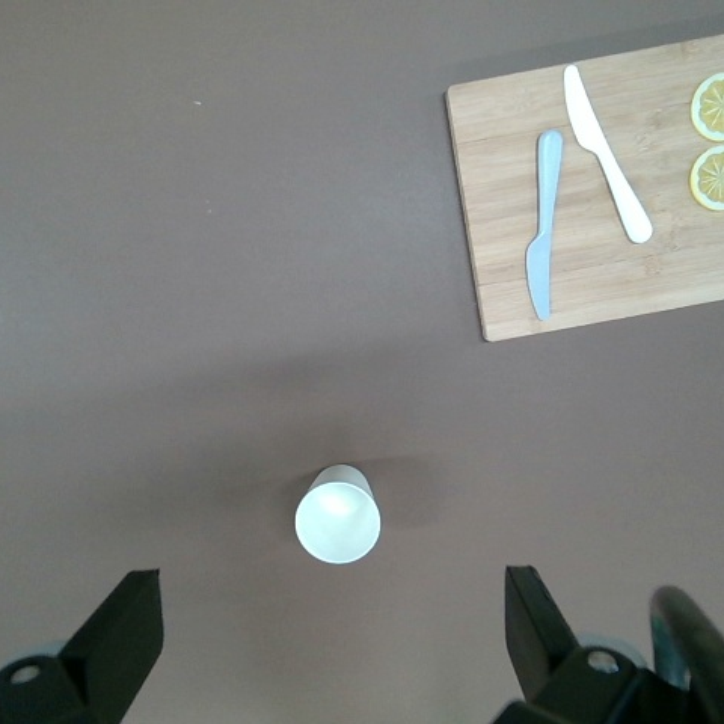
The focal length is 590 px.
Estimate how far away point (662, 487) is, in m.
0.603
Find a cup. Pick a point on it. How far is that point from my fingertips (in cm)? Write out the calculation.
Where the fingertips would meet: at (333, 577), depth ≈ 16.4 cm
Cup: at (335, 519), depth ≈ 53.8 cm
Forward = object depth − fingertip depth = 53.8 − 16.4 = 37.4 cm
Right of the fingertips ≈ -2.2 cm
Down from the fingertips ≈ 8.3 cm
Straight-line distance = √(forward² + right² + down²) = √(37.4² + (-2.2)² + 8.3²) = 38.4 cm
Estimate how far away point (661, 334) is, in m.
0.579
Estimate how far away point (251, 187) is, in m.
0.553
